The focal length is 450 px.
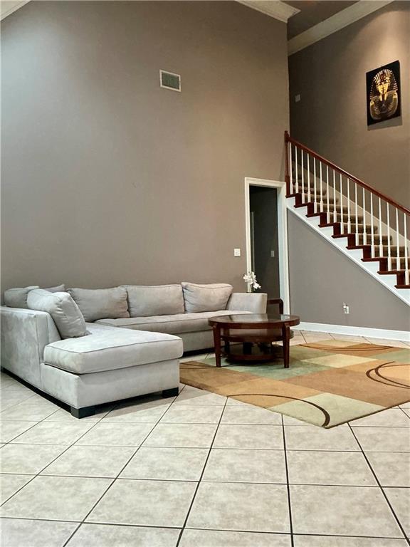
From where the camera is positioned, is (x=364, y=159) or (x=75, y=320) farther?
(x=364, y=159)

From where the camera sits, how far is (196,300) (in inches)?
227

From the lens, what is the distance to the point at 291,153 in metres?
7.80

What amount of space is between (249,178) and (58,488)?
5811 millimetres

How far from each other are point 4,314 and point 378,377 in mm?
3346

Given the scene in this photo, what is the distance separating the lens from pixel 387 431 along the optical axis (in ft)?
8.51

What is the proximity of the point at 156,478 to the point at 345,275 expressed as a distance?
5.15 meters

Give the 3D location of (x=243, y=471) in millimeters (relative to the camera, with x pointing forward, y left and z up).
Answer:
(2121, -179, -930)

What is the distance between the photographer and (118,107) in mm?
5723

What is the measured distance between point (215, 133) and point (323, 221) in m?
2.11

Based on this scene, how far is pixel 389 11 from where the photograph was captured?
7.11m

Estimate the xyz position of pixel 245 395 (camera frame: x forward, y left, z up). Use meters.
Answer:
(3.41, -0.31, -0.92)

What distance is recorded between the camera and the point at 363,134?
7621mm

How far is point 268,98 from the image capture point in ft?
24.3

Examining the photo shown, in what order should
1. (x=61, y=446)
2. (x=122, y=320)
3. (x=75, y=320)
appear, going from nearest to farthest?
(x=61, y=446)
(x=75, y=320)
(x=122, y=320)

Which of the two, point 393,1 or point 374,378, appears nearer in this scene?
point 374,378

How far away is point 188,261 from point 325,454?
424cm

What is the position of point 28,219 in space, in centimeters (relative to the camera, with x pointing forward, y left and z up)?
(493, 193, 59)

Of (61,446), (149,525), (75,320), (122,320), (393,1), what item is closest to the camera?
(149,525)

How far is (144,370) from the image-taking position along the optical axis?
328 centimetres

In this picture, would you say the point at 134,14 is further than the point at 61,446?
Yes

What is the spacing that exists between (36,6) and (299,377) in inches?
193

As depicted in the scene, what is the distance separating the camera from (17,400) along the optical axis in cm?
349
